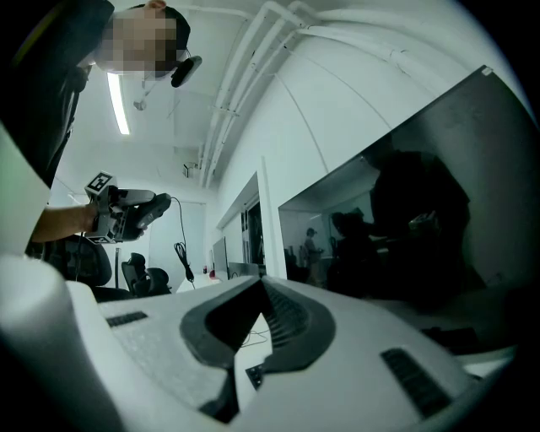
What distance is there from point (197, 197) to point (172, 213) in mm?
643

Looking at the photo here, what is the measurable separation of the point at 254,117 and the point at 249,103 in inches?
14.79

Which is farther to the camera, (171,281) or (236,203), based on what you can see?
(171,281)

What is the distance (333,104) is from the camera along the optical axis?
1.494 ft

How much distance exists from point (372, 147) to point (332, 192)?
11.9 cm

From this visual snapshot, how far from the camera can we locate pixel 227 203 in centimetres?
191.0

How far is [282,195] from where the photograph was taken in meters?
0.778

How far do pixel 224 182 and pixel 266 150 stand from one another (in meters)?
1.463

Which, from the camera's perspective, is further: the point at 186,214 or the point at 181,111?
the point at 186,214

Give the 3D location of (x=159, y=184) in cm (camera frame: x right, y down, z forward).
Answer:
(-237.6, -71.2, 231.8)

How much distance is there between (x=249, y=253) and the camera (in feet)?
5.184

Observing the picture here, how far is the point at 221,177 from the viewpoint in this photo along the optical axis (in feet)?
9.005

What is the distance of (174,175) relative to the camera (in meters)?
2.529

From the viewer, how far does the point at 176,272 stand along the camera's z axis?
2.128 meters

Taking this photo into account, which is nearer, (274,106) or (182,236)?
(274,106)

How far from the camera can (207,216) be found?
8.895 ft

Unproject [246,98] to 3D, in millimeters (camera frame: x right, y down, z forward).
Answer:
(-255, -1566, 1332)

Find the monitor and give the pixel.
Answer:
(422,210)
